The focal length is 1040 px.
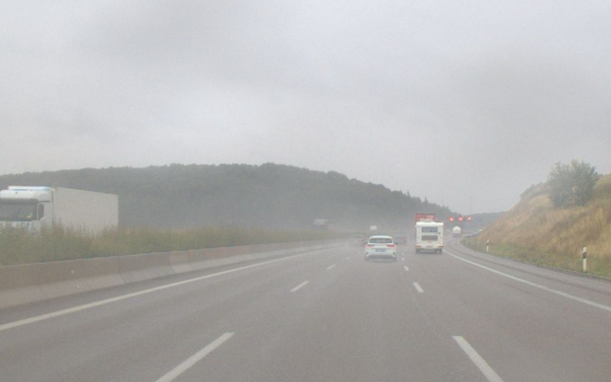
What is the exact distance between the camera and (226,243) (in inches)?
2090

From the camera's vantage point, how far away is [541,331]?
16.7 meters

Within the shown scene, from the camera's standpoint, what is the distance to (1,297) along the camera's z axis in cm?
2025

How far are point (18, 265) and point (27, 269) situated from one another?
11.0 inches

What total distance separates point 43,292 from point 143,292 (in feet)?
14.8

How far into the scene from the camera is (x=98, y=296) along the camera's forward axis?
25.0 metres

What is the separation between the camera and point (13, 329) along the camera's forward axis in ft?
55.3

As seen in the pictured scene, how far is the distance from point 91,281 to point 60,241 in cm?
124

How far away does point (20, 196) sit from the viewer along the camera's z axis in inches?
2346

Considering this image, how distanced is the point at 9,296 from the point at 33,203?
40.1 metres

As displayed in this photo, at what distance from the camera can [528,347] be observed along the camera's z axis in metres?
14.2

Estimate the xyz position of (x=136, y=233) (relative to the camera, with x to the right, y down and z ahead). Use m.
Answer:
(-5.59, 1.35, 34.89)

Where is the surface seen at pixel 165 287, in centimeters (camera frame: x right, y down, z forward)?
(-383, 254, 2882)

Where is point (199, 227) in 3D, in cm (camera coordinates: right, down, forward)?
(-484, 164, 4822)

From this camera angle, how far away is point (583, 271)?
4318 centimetres

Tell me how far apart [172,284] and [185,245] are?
1210 centimetres

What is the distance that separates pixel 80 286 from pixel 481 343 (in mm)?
13073

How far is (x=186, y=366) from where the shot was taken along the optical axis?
464 inches
